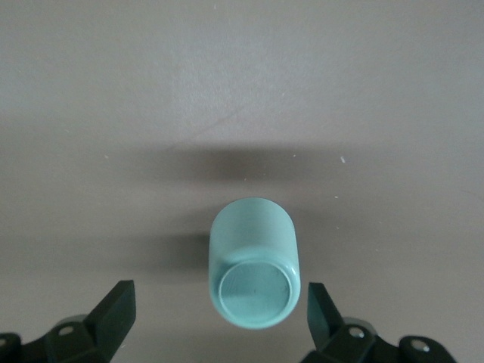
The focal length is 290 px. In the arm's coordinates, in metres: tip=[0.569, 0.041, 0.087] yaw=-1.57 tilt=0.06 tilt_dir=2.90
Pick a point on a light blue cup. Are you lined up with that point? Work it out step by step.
Light blue cup: at (254, 281)
Spot straight below the gripper: (225, 279)
Gap right in the picture ≈ 0.017 m
Gap up in the picture ≈ -0.002 m
Picture right, in the arm's axes = (cos(yaw), sin(yaw)) = (cos(-1.57), sin(-1.57)) = (0.001, -1.000)
Picture up, in the arm's axes = (-sin(yaw), cos(yaw)) = (1.000, 0.001)
Move = gap right · picture right + gap up · picture up = 0.017 · (0.001, -1.000) + (-0.002) · (1.000, 0.001) = (-0.002, -0.017) m
Target = tip + move = (0.569, 0.041) + (-0.002, -0.017) = (0.567, 0.024) m
Length of the move = √((-0.002)² + (-0.017)²) = 0.017 m
Lined up (within 0.02 m)? 0.017 < 0.02, so yes
